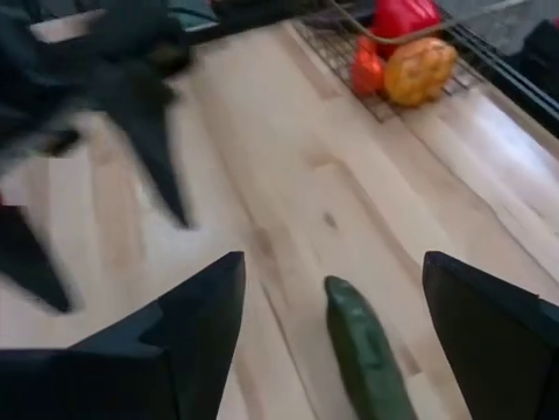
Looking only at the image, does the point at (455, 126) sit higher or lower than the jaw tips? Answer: Higher
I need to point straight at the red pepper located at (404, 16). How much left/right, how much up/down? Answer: Right 10.6 centimeters; up 11.2 centimeters
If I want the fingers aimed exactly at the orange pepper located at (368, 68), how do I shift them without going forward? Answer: Right 6.1 centimeters; up 5.3 centimeters
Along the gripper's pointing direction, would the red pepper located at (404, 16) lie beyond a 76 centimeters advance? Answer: No
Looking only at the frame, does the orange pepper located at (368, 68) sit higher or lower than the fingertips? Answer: Higher
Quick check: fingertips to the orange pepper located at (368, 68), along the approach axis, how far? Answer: 38.2 centimeters
